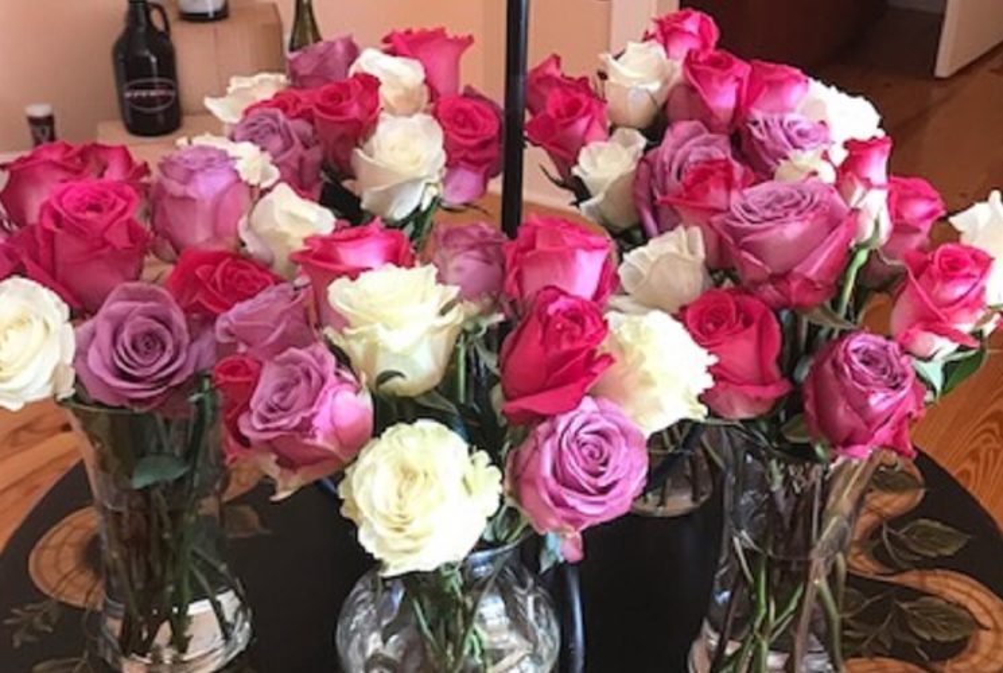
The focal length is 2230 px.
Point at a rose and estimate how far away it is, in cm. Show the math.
Pixel: (578, 471)
Opposite edges: (531, 522), (628, 419)
Apparent size = sqrt((628 - 531)**2 + (522 - 419)**2) = 141 px
True size ~ 7.4 cm
Depth = focal length * true size / apparent size = 2230 * 7.4 / 141 = 117.0 cm
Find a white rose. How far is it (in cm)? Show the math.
Pixel: (420, 497)
Opposite edges: (357, 524), (493, 466)
Apparent size = sqrt((493 - 357)**2 + (524 - 466)**2) = 148 px
True size ~ 7.5 cm
Depth = focal length * true size / apparent size = 2230 * 7.5 / 148 = 113.0 cm
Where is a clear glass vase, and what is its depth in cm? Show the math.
Pixel: (163, 540)
Opposite edges: (142, 413), (182, 672)
Apparent size = sqrt((182 - 142)**2 + (672 - 413)**2) = 262 px
True size ~ 16.2 cm
Depth = focal length * true size / apparent size = 2230 * 16.2 / 262 = 137.9 cm
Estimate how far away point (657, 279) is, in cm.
128.4
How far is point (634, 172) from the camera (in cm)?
141.8
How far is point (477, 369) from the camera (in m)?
1.262
